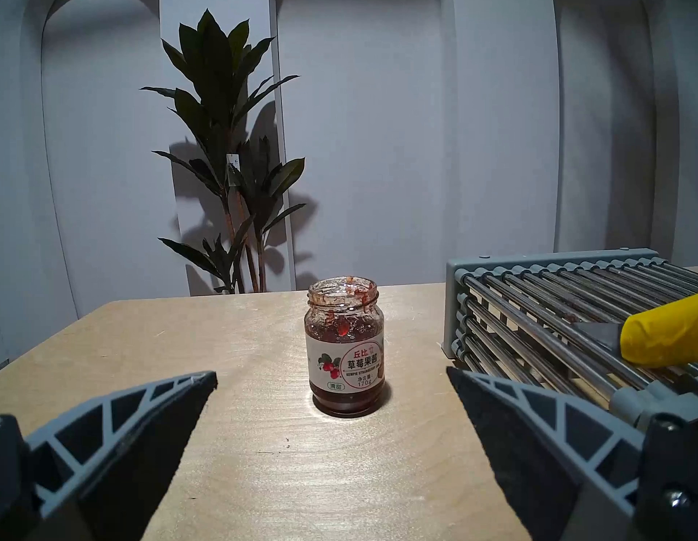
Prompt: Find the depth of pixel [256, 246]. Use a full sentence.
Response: The depth of pixel [256, 246] is 5.2 ft.

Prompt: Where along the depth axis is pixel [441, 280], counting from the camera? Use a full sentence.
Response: Seen from the camera, pixel [441, 280] lies at a depth of 6.2 ft.

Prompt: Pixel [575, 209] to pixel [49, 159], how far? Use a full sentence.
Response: In the real scene, pixel [575, 209] and pixel [49, 159] are separated by 9.4 ft, point to point.

